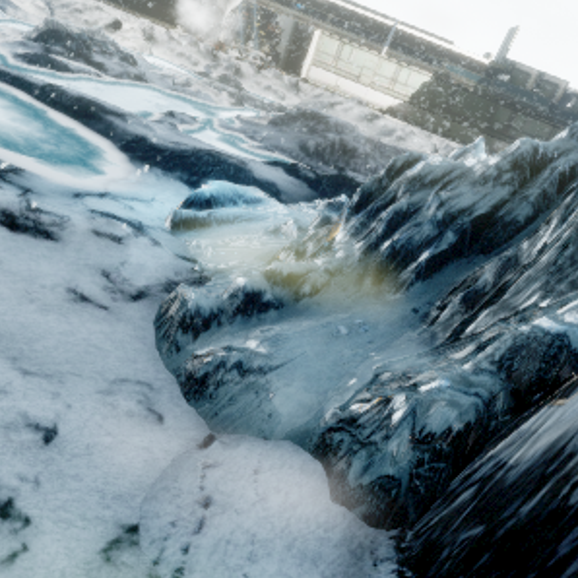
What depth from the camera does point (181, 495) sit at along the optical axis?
5515 mm

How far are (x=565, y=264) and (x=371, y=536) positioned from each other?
3.06 metres

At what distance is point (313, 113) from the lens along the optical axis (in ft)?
82.3

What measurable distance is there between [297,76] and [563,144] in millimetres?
31932

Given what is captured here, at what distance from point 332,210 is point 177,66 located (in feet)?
72.6

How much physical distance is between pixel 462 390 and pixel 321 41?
3605 cm

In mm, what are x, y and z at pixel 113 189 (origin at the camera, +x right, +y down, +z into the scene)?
(-3751, -2070, 13394)

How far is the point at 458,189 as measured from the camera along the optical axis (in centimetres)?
812

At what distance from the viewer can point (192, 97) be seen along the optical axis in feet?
86.8

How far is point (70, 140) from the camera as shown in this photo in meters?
16.0

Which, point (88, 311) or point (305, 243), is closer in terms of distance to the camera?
point (88, 311)

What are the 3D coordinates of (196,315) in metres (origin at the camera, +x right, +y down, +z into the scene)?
(-1.16, 0.35, 7.76)

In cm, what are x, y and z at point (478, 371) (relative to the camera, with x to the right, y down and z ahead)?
(159, 72, 526)

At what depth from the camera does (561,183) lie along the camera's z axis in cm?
780

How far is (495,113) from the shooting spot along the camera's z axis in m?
37.8

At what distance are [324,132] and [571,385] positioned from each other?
2022 cm

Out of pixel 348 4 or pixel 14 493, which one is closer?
pixel 14 493

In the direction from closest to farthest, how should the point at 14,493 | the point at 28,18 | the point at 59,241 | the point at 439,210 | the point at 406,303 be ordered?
the point at 14,493 < the point at 406,303 < the point at 439,210 < the point at 59,241 < the point at 28,18

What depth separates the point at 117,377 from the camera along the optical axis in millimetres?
7162

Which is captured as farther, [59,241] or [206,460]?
[59,241]

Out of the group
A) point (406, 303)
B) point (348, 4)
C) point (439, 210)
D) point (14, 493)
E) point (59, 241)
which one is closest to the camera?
point (14, 493)

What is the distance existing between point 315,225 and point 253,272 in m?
1.79

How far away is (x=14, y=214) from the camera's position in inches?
384
